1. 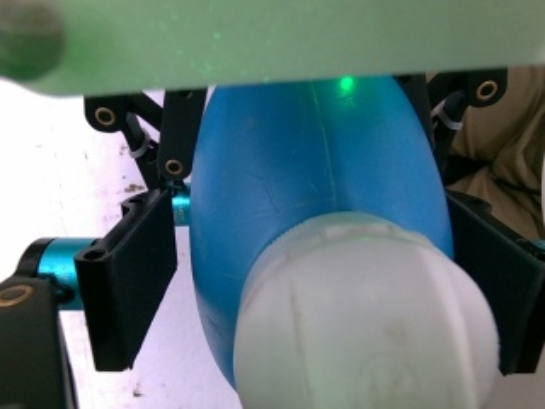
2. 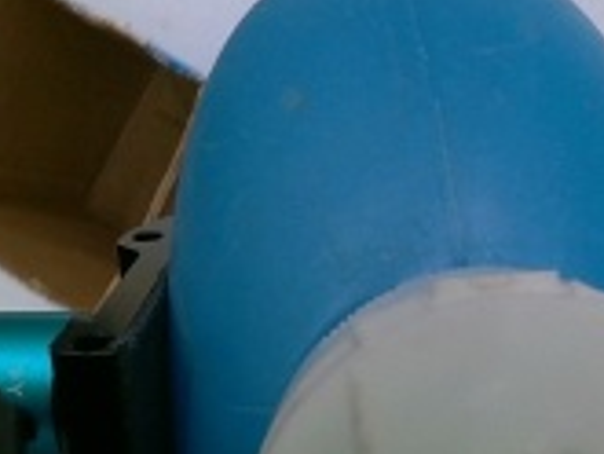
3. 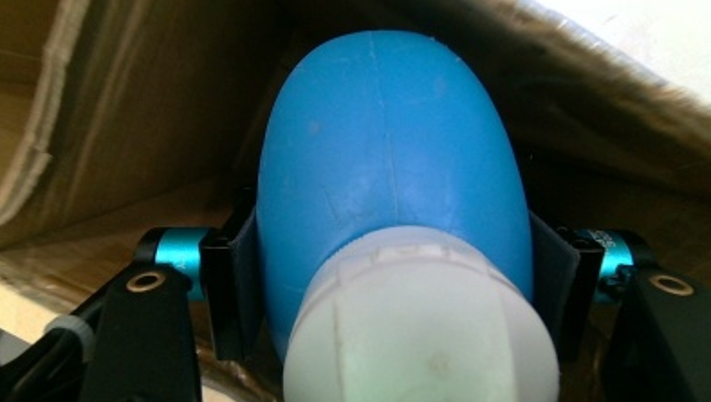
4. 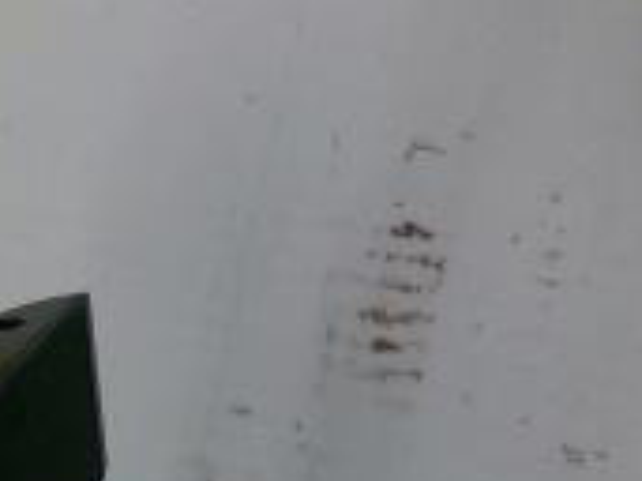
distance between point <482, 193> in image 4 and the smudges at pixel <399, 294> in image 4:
5.0 cm
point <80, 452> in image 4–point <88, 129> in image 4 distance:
25.7 cm
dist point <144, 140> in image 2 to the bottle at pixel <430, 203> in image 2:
39.0 cm
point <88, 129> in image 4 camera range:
34.2 cm
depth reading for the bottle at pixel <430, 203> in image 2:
7.9 cm
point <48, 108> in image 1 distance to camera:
29.9 cm
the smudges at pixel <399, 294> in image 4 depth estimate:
31.2 cm
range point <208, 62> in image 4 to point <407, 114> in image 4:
8.4 cm
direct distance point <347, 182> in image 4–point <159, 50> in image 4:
9.7 cm
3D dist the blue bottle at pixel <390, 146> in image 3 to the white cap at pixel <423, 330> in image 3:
4.1 cm
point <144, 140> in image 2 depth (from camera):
45.4 cm
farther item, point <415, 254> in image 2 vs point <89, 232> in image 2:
point <89, 232> in image 2
